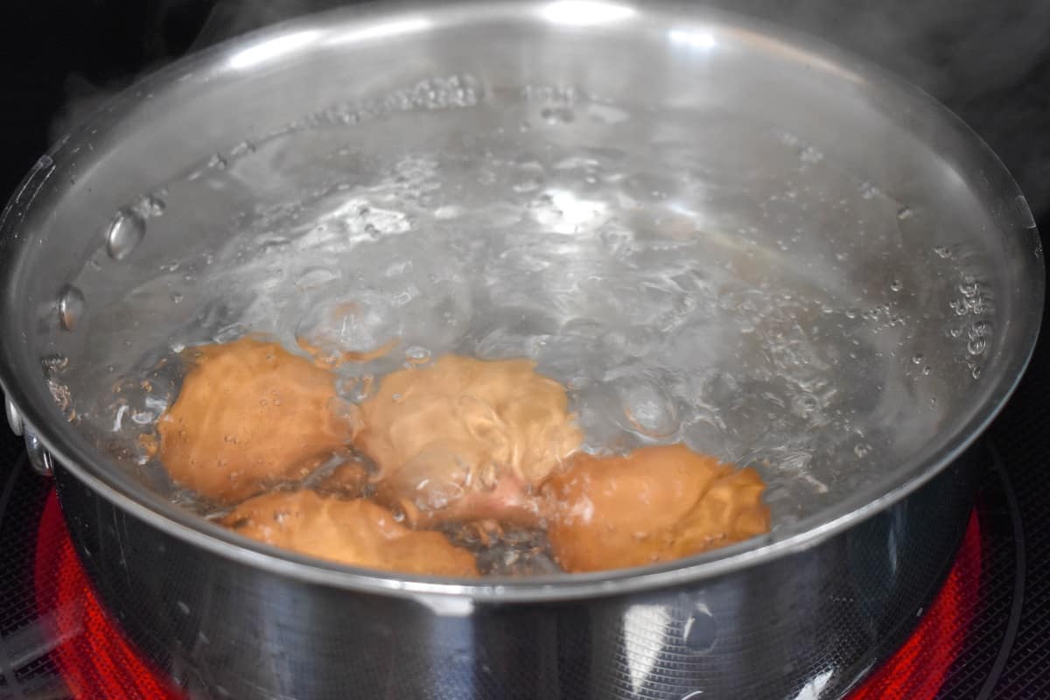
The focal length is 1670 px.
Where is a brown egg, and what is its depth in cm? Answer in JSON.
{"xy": [346, 533], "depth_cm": 36.0}
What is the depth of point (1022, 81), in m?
0.528
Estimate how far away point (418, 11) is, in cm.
48.3
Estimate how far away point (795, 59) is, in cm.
46.9
